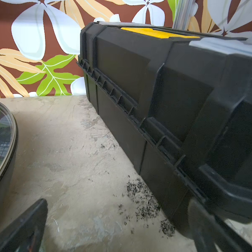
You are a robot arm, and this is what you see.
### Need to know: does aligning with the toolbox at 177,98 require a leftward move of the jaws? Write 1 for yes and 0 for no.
0

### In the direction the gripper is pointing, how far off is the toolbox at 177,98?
Still 6.0 cm.

